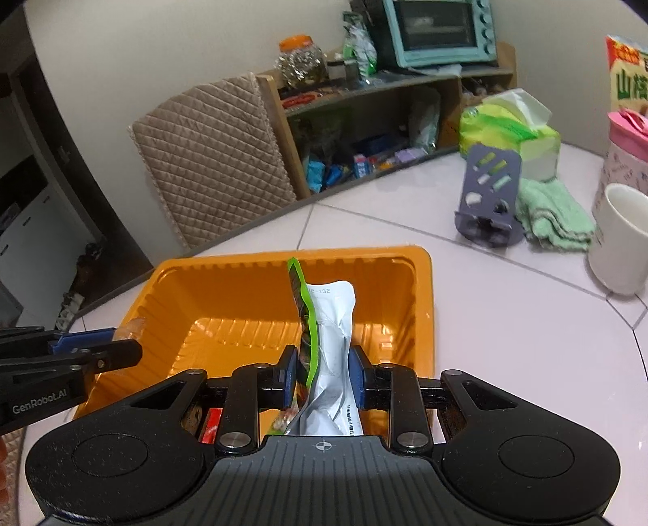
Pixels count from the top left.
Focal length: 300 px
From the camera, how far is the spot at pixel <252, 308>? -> Approximately 29.3 cm
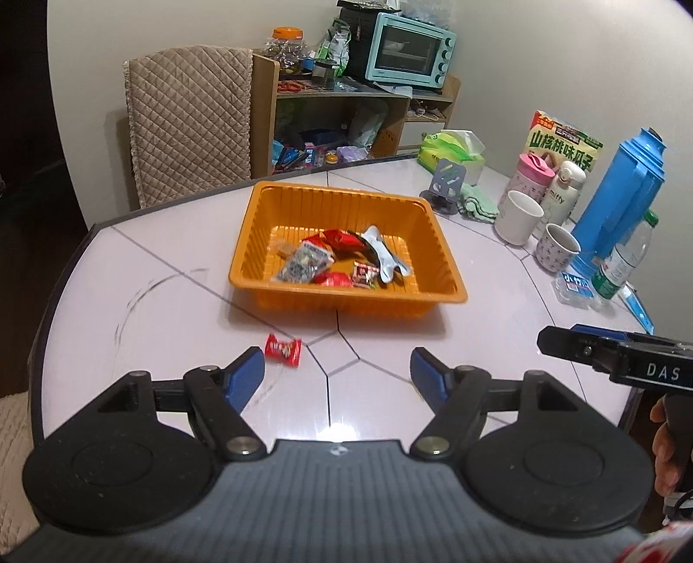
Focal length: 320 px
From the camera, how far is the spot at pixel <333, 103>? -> Approximately 140.9 cm
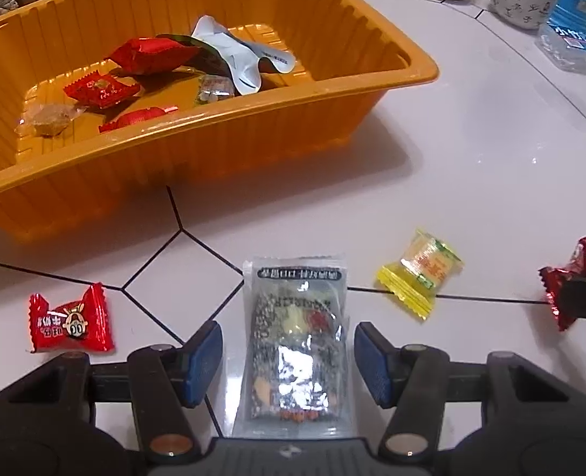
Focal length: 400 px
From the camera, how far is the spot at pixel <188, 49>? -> Approximately 25.4 cm
